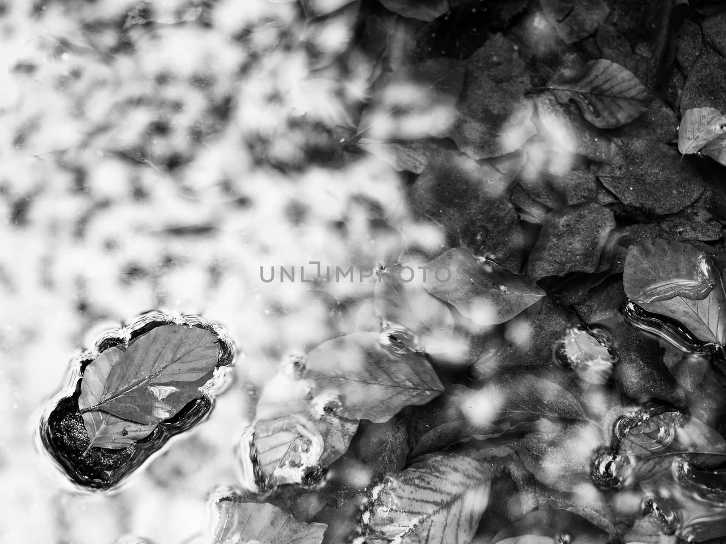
> What is the maximum extent of the floating beech leaf located at (370, 376)?
a: 6.5 centimeters
b: 1.5 centimeters
c: 2.5 centimeters
d: 4.0 centimeters
a: 6.5 centimeters
> How far from the camera would you say the floating beech leaf located at (370, 376) is?
a: 69.6 centimeters
b: 19.9 centimeters
c: 130.3 centimeters
d: 37.2 centimeters
d: 37.2 centimeters
> is the floating beech leaf located at (370, 376) thinner than 2 centimeters across
a: No
b: Yes
a: No
